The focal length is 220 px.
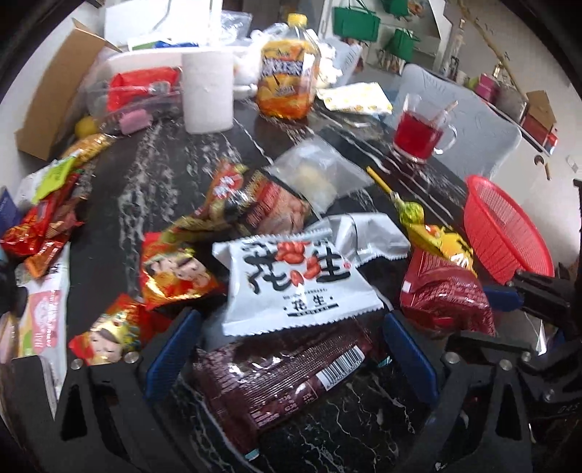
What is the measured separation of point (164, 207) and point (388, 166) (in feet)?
0.935

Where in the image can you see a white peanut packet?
(295,284)

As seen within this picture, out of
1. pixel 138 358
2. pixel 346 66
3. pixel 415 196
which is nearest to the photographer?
pixel 138 358

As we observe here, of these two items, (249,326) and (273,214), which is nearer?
(249,326)

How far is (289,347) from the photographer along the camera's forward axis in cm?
10.0

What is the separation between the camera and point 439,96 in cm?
46.6

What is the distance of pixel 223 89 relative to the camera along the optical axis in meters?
0.243

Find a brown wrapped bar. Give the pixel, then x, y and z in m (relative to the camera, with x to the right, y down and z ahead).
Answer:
(276,378), at (-0.006, 0.060, 0.089)

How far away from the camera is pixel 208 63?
20.0cm

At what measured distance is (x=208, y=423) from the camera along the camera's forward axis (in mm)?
86

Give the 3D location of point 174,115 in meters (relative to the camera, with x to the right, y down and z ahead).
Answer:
(-0.219, -0.250, 0.331)

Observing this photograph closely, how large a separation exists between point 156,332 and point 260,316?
6.4 centimetres

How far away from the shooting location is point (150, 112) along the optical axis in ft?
0.944

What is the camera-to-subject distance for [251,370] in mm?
90

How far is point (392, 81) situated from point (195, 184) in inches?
91.61

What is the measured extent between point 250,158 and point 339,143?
142 millimetres

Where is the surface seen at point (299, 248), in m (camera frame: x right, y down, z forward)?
(0.005, 0.001, 0.110)

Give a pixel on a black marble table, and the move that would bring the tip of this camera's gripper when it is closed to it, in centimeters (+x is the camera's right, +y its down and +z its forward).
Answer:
(120, 204), offset (-16.9, -7.7, 4.4)

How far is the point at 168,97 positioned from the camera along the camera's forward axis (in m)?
0.293

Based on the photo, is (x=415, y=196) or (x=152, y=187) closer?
(x=152, y=187)
